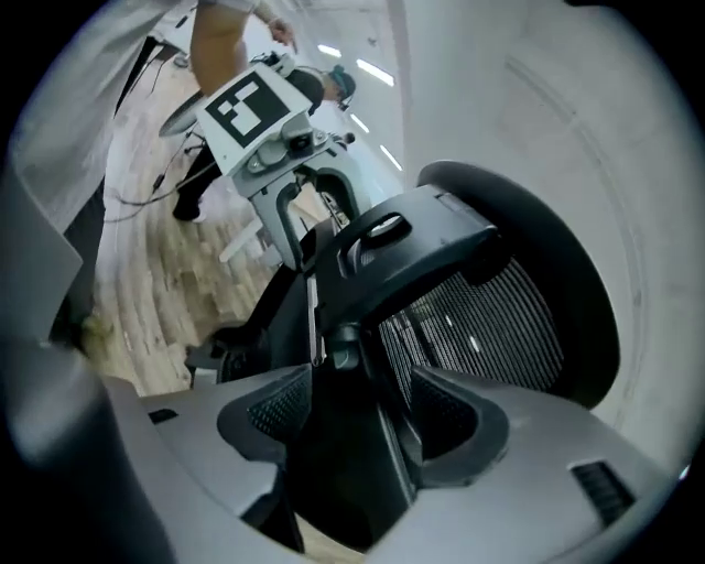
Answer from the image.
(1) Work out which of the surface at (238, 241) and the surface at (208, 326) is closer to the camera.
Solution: surface at (208, 326)
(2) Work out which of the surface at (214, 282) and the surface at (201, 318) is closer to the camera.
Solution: surface at (201, 318)
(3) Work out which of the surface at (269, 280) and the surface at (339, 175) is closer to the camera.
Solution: surface at (339, 175)
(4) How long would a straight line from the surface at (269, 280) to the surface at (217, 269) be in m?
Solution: 0.71
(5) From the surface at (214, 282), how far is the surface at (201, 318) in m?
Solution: 0.40
